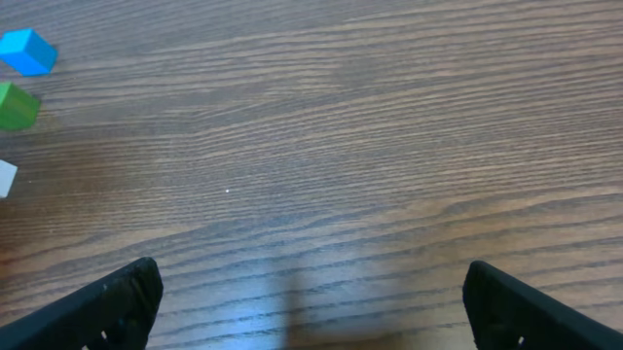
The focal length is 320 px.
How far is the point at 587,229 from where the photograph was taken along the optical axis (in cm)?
17.5

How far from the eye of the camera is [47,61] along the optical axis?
287mm

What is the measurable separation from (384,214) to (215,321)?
0.382ft

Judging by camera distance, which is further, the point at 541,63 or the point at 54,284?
the point at 541,63

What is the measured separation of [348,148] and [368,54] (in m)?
0.08

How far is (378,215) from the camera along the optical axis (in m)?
0.19

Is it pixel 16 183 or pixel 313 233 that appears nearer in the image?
pixel 313 233

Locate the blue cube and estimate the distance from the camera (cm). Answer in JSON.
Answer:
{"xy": [27, 51], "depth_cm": 27.4}

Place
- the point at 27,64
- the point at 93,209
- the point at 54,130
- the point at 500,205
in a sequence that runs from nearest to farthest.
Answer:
the point at 500,205
the point at 93,209
the point at 54,130
the point at 27,64

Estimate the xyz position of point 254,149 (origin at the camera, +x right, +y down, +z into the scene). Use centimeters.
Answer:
(-3.9, -2.0, 22.4)

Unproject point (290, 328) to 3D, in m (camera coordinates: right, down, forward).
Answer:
(-0.011, 0.082, 0.175)

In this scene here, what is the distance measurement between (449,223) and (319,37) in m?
0.18

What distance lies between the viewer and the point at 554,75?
0.713 ft

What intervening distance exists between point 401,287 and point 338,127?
0.363ft

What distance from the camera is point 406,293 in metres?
0.17

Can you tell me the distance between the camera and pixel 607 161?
0.619 feet

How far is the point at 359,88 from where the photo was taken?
23.4 cm

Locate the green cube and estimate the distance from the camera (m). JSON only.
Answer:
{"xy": [16, 105], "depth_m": 0.251}

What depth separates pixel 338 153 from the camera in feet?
0.70
